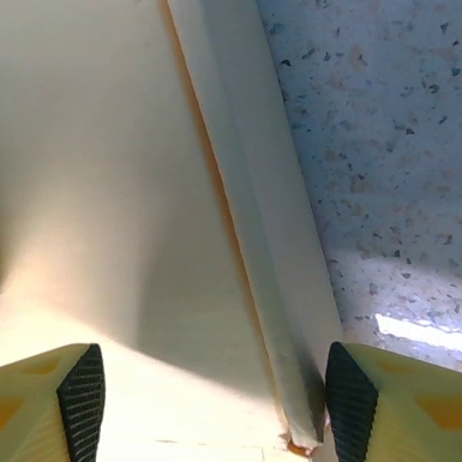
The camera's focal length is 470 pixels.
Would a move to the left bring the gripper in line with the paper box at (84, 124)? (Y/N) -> Y
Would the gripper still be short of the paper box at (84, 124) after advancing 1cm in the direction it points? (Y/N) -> Y
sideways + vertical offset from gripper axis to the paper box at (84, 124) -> left 2.6cm, up 4.3cm
